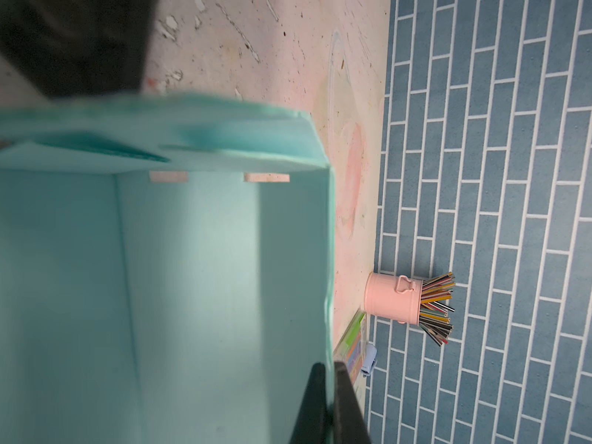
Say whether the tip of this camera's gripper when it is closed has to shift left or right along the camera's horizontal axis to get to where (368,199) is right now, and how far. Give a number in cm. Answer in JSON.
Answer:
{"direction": "right", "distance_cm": 14.5}

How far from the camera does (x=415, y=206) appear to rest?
57.4cm

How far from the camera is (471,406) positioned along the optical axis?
531 mm

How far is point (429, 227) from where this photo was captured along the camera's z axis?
56.0cm

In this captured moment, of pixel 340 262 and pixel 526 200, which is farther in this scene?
pixel 526 200

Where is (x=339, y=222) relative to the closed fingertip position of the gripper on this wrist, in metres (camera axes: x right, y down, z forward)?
(0.057, -0.053, 0.282)

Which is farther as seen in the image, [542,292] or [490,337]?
[490,337]

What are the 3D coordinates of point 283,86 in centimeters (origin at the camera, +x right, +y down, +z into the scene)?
(-0.9, -11.3, 23.3)

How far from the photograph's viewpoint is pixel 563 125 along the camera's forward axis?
1.396 ft

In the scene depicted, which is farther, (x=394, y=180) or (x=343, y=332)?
(x=394, y=180)

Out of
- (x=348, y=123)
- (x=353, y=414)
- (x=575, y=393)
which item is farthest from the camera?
(x=575, y=393)

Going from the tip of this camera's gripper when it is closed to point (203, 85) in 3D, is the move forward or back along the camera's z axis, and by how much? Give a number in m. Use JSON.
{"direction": "forward", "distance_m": 0.071}

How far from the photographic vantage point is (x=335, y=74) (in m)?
0.328

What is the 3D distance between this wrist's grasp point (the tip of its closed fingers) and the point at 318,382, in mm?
14

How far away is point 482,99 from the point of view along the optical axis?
0.492 meters

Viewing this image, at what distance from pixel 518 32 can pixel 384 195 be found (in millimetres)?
389

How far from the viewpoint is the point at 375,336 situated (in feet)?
2.120

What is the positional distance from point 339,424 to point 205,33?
0.641ft

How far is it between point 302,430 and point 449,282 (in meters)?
0.518

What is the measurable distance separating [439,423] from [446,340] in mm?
270

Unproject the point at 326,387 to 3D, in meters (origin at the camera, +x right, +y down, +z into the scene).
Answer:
(0.010, 0.049, 0.076)

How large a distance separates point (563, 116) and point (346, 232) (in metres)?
0.472

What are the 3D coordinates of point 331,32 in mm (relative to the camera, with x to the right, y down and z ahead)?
(46, -215, 309)

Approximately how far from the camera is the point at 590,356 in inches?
16.40

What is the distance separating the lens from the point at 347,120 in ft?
1.232

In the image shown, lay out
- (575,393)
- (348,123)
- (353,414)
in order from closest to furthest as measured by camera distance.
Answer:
(353,414) → (348,123) → (575,393)

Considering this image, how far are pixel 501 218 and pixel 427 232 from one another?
0.149 meters
